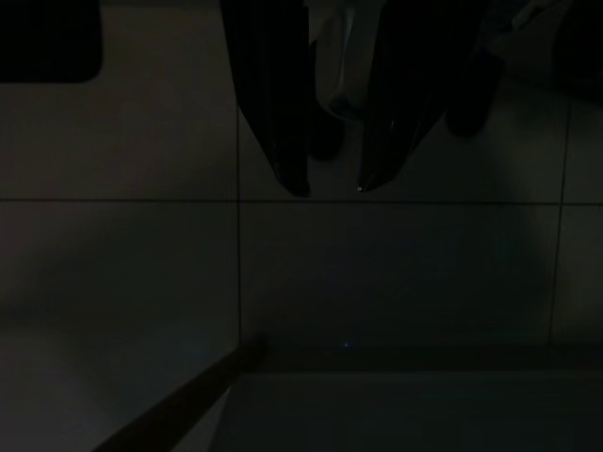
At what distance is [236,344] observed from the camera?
0.672 metres

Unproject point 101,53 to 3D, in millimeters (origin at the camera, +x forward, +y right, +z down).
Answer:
(621, -335, -304)

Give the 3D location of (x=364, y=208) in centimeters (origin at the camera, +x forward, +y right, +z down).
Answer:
(65.4, 11.1, -4.4)

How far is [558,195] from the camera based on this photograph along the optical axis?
2.147 ft

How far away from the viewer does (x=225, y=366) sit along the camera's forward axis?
0.513 m

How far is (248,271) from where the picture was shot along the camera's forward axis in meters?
0.663

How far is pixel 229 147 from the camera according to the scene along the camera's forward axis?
24.93 inches

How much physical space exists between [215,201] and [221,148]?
0.092 m

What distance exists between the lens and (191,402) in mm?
399

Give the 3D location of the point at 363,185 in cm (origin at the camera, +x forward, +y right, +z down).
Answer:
(9.5, 1.6, -1.2)

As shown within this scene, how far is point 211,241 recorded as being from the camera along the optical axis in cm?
65.4

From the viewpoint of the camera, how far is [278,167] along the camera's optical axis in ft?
0.289

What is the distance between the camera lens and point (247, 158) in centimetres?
63.6

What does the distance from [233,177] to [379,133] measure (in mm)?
578
